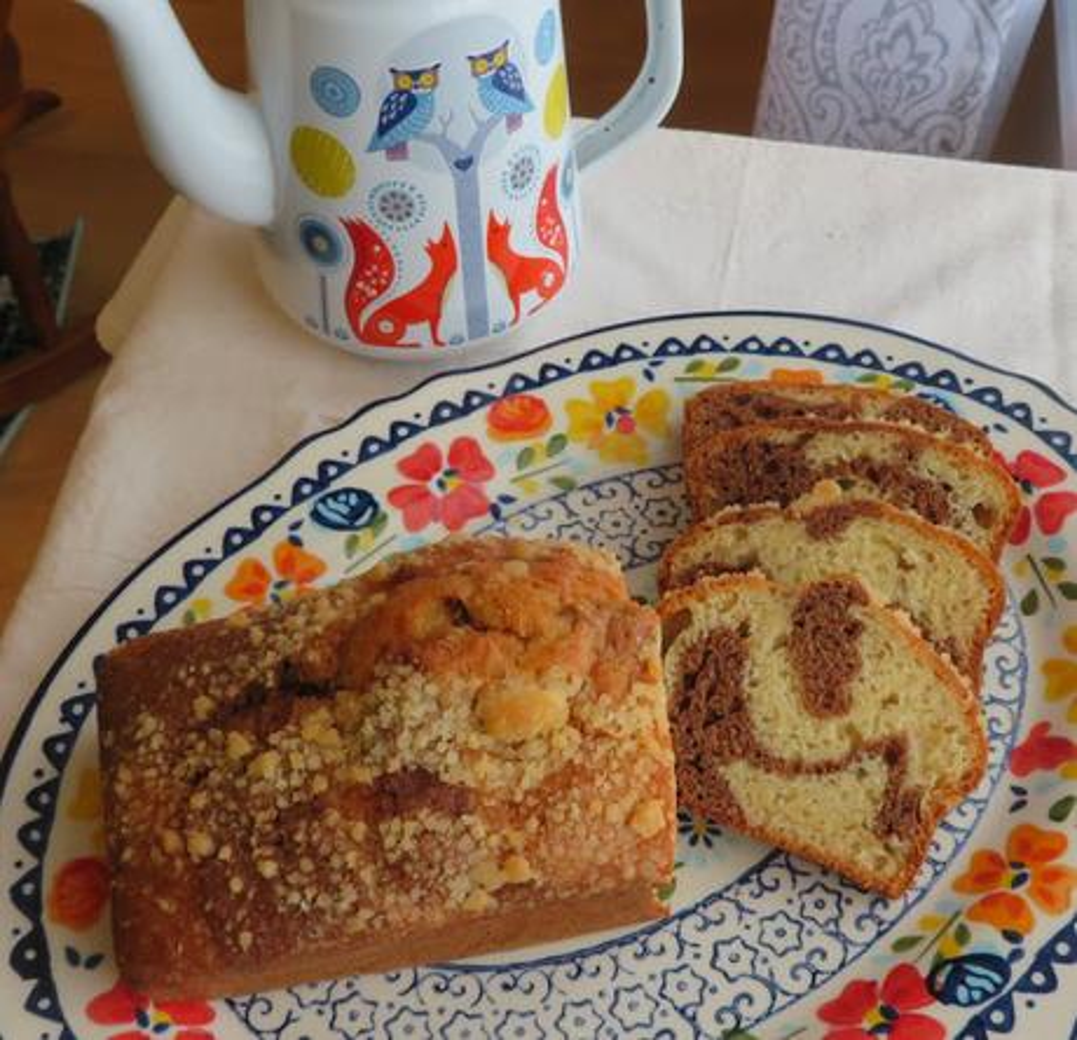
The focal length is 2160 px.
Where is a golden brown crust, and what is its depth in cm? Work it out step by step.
Pixel: (385, 769)
Edge pixels: (108, 849), (661, 685)
Span in pixels = sqrt((661 - 108)^2 + (849 - 685)^2) = 577 px
Physical span: about 13.5 cm
Depth = focal length * physical span / span in pixels = 2160 * 13.5 / 577 = 50.5 cm
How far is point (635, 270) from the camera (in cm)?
67.4
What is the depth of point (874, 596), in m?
0.559
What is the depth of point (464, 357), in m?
0.643
